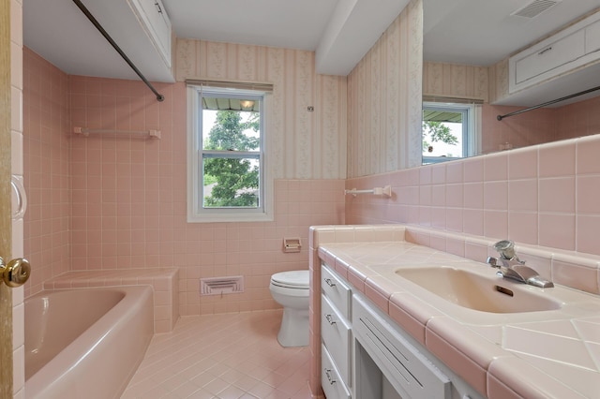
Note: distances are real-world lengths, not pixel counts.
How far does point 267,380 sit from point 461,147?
1621 millimetres

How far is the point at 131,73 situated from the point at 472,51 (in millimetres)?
2345

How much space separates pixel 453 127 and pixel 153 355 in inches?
89.4

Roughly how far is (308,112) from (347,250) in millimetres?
1687

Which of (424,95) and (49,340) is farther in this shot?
(49,340)

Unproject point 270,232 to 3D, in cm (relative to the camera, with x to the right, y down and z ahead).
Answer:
(-27, 31, 245)

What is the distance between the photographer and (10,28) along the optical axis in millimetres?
548

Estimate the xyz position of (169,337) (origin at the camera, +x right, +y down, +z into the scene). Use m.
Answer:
(-0.98, 1.04, 1.98)

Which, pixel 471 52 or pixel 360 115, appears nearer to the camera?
pixel 471 52

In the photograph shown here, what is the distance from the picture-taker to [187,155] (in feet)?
7.59

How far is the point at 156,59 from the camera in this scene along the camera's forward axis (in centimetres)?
188

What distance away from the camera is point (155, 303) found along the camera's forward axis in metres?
2.04

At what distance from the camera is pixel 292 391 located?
4.73 ft

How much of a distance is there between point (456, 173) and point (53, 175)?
2.70 meters

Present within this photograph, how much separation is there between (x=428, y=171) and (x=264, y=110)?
160 centimetres

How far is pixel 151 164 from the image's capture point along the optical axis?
2260 millimetres

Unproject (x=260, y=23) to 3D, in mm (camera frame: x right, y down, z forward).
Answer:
(-317, -1399, 2102)

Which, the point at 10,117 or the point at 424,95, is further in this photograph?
the point at 424,95

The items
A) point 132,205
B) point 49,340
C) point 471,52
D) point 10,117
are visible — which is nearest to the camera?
point 10,117

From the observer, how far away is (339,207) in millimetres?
2590

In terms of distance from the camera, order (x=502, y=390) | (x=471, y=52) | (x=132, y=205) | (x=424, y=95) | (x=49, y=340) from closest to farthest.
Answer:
(x=502, y=390), (x=471, y=52), (x=424, y=95), (x=49, y=340), (x=132, y=205)

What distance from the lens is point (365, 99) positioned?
216cm

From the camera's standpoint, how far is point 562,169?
78cm
